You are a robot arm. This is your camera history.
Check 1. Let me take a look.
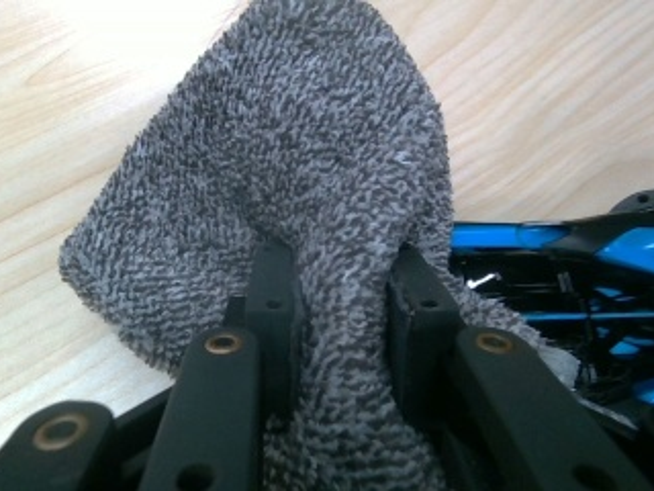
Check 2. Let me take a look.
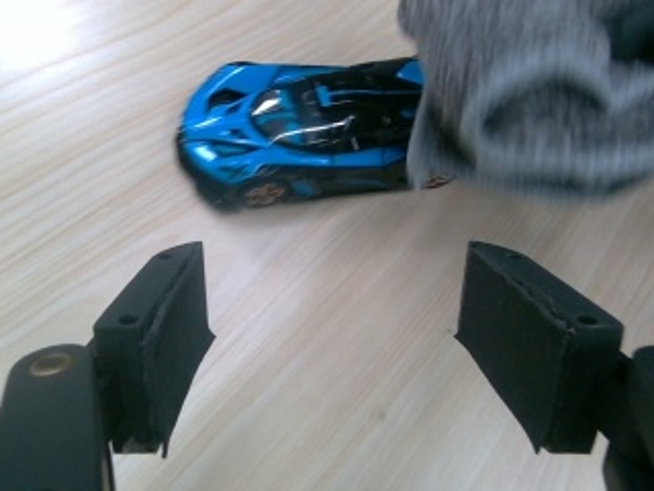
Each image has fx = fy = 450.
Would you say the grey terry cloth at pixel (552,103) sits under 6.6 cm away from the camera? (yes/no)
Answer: no
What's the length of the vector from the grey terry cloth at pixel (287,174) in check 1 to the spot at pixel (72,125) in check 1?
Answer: 11.0 cm
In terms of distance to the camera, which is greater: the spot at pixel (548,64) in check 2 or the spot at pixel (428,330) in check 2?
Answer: the spot at pixel (428,330) in check 2
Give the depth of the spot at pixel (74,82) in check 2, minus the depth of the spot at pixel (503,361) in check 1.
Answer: 13.9 cm
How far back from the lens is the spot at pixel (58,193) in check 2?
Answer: 17.9 cm
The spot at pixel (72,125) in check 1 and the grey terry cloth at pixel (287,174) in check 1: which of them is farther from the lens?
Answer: the spot at pixel (72,125) in check 1
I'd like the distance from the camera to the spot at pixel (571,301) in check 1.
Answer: 12.7 cm
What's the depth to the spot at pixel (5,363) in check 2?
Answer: 14.7 cm
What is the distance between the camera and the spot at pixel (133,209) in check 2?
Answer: 18.5 cm
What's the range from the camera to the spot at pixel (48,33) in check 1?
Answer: 17.0 cm
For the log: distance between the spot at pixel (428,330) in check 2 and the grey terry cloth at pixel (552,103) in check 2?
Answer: 10.3 cm
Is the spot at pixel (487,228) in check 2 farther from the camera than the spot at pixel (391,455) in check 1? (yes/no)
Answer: yes
